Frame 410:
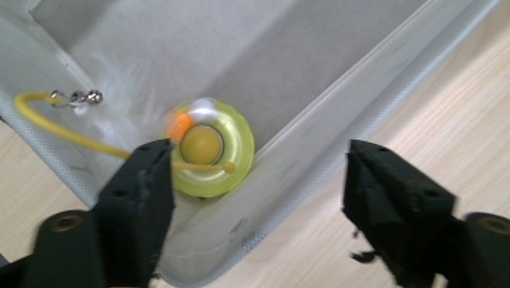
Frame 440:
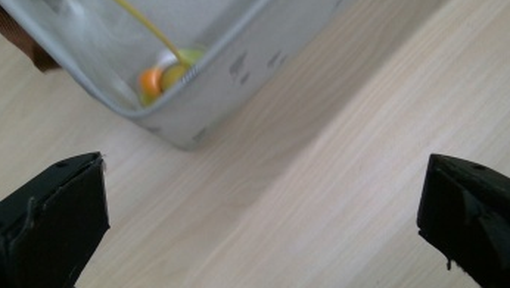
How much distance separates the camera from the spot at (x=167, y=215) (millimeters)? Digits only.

336

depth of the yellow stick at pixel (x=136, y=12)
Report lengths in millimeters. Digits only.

360

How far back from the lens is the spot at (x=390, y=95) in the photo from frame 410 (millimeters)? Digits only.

143

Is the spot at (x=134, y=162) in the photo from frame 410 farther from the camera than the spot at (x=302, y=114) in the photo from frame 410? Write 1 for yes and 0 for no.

0

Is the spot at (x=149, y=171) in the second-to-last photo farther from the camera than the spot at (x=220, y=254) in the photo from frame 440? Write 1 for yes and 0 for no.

0

